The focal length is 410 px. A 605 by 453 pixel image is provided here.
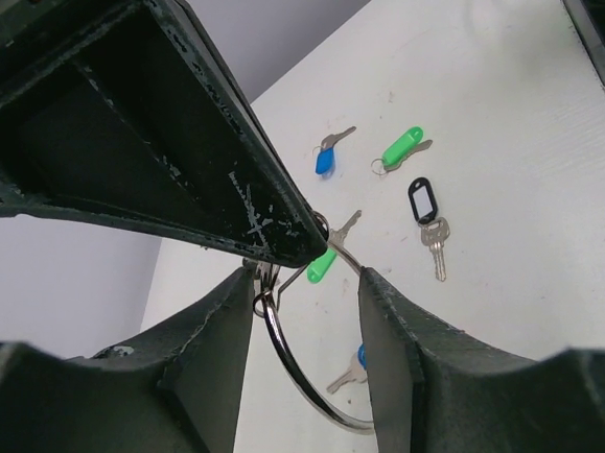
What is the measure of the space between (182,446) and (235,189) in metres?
0.07

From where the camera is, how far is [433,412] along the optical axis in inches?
2.45

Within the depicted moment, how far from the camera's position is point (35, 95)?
3.77 inches

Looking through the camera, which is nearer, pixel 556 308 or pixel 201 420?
pixel 201 420

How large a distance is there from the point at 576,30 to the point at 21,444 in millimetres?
398

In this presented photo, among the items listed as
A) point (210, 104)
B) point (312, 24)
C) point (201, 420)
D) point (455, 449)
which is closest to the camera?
point (455, 449)

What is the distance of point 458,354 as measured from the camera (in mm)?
74

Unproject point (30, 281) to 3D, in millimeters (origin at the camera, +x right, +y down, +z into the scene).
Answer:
(-427, 86, 642)

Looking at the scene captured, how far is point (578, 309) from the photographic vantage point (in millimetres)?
237

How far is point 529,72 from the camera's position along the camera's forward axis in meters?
0.32

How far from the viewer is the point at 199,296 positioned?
0.59 m

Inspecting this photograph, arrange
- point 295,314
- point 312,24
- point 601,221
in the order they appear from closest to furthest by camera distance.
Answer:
1. point 601,221
2. point 295,314
3. point 312,24

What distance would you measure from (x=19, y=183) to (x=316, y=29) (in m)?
0.64

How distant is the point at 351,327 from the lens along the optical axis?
1.180ft

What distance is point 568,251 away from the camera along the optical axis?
9.94 inches

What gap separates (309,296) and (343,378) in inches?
3.76

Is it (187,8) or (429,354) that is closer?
(429,354)

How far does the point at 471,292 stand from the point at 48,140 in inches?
10.65

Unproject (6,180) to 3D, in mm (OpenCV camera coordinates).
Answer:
(-75, -12, 104)

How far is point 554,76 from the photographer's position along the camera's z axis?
12.06 inches

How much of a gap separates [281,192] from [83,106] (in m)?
0.06

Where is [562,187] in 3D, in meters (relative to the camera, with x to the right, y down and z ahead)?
(0.174, -0.026, 0.270)

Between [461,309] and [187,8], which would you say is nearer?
[187,8]
